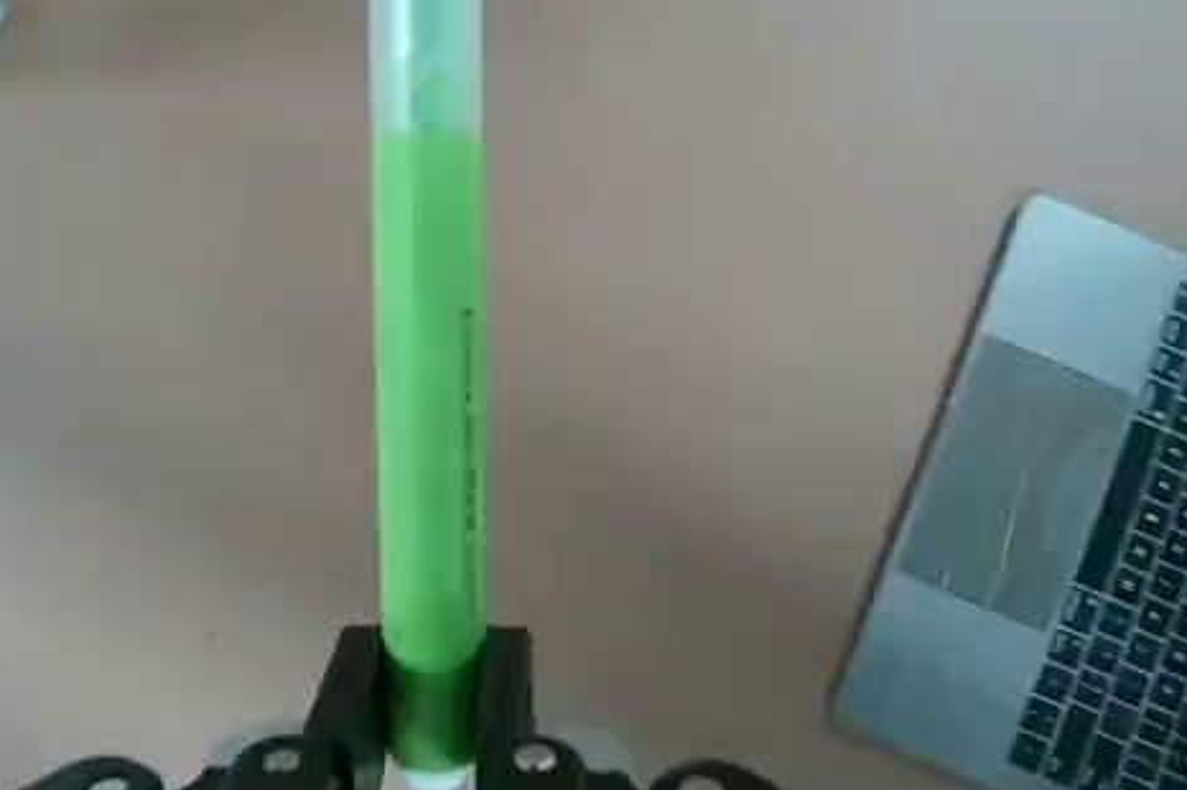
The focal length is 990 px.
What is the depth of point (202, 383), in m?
0.538
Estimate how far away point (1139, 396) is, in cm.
52.7
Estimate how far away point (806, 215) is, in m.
0.543
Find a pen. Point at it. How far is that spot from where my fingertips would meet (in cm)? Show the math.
Where the fingertips would meet: at (438, 681), depth ≈ 15.6 cm
Pen: at (431, 350), depth ≈ 13.6 cm
Forward = object depth - fingertip depth = 13.6 - 15.6 = -2.0 cm
Right of the fingertips ≈ 0.0 cm
Down from the fingertips ≈ -5.2 cm
Total distance = sqrt(forward^2 + right^2 + down^2) = sqrt((-2.0)^2 + 0.0^2 + (-5.2)^2) = 5.6 cm
